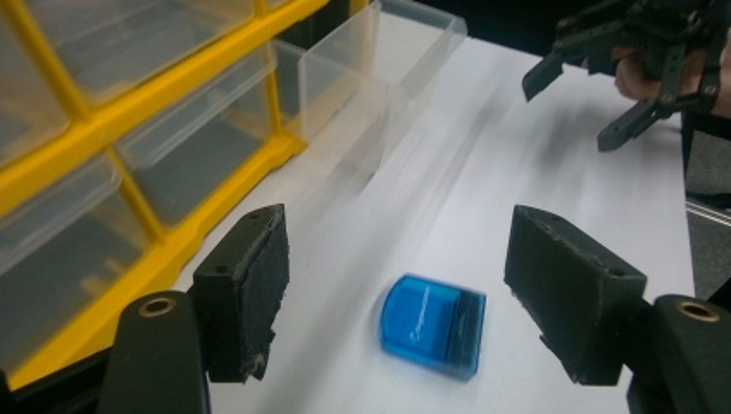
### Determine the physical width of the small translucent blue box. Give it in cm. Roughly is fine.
6 cm.

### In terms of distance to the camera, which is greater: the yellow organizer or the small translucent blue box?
The small translucent blue box.

